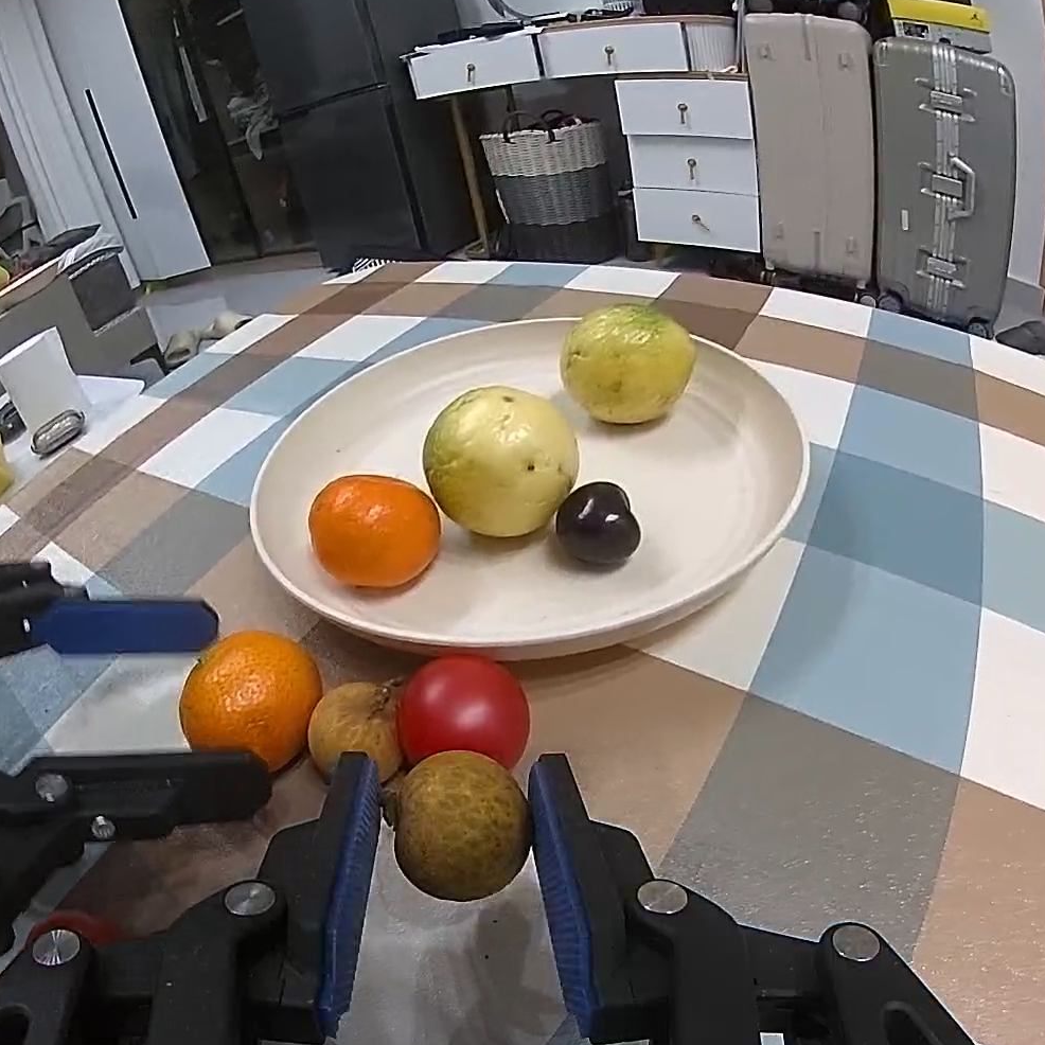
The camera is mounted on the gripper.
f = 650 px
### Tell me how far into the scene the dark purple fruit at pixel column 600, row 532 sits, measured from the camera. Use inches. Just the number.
7.7

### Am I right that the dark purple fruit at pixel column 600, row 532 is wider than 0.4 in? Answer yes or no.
Yes.

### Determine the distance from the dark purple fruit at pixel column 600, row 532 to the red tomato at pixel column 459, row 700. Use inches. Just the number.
3.0

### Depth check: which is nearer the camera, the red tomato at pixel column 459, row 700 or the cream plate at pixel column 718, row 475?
red tomato

